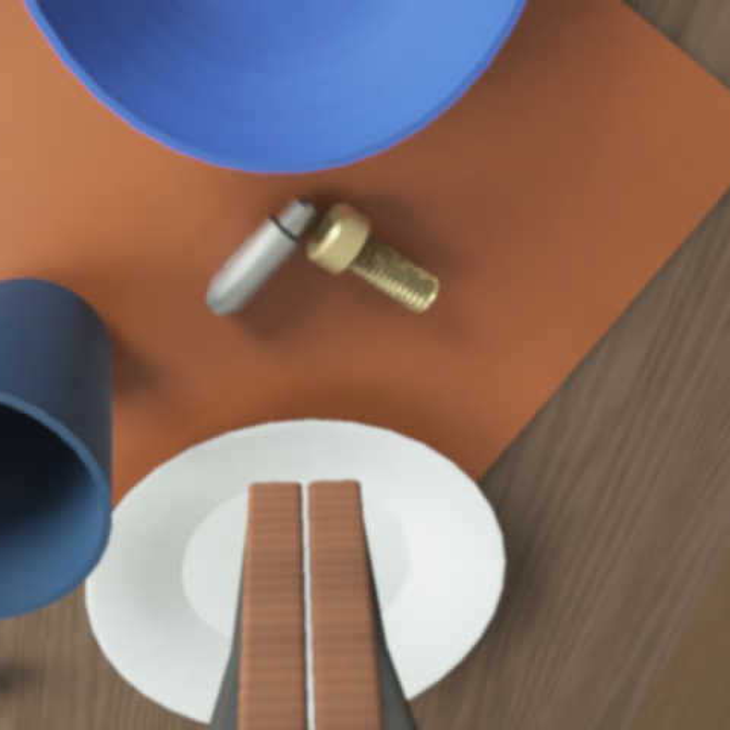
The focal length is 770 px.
**Question:** How far in the gripper's pointing direction does the plate at (198, 539) lie beyond the fingertips?
**Answer:** 0.139 metres

**Question:** Do we move right or left to line up with the bolt at (368, 257)?
**Answer:** right

**Question:** From the tips of the fingers, how far is it to the plug?
**Answer:** 0.175 metres

**Question:** Lateral offset direction of the spot at pixel (52, 639) relative to the TCP: left or right?
**Answer:** left

**Question:** How big is the sideways gap from the hand to the plate at (198, 539), and which way?
**Answer:** 0.050 metres left

**Question:** What's the camera's distance to the spot at pixel (697, 195)?
**Answer:** 0.314 metres

**Question:** What's the horizontal offset of the spot at pixel (23, 43) from the tool tip in this view?
**Answer:** 0.091 metres left

